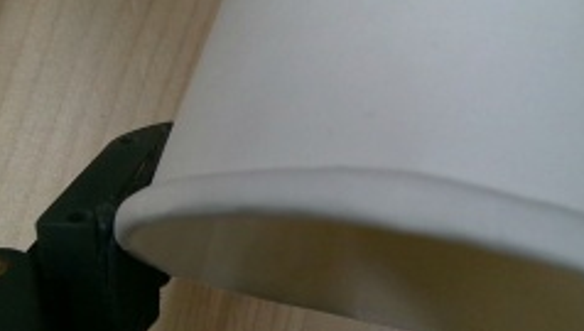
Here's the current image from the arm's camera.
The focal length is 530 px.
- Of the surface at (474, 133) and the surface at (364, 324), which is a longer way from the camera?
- The surface at (364, 324).
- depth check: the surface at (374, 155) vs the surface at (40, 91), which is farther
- The surface at (40, 91).
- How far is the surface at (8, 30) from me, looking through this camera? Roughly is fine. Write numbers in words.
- Fourteen centimetres.
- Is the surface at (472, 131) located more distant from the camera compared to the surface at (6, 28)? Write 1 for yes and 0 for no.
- 0
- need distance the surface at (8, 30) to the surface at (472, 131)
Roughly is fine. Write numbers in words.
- Thirteen centimetres.
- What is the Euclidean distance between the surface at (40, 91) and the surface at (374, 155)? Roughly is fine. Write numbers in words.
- Twelve centimetres.
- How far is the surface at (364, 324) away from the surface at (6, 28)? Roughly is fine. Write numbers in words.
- Thirteen centimetres.
